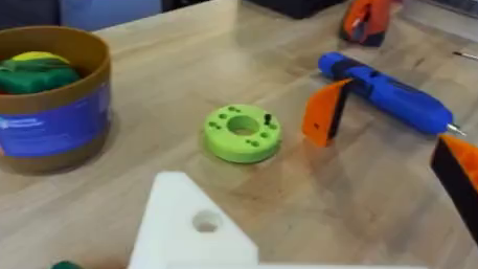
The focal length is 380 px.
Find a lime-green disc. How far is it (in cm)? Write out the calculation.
Position in the image: (242, 128)
Opposite edges: (204, 133), (280, 133)
Size in the image = 280 − 204 = 76 px
Physical size ≈ 8.6 cm
Depth = focal length × physical size / size in the image = 380 × 8.6 / 76 = 43.0 cm
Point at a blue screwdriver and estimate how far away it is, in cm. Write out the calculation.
Position in the image: (395, 96)
Opposite edges: (322, 56), (465, 135)
Size in the image = √((465 − 322)² + (135 − 56)²) = 163 px
Physical size ≈ 22.2 cm
Depth = focal length × physical size / size in the image = 380 × 22.2 / 163 = 51.8 cm
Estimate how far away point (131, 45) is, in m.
0.60
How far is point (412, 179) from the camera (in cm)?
42.5
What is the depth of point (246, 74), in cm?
57.0
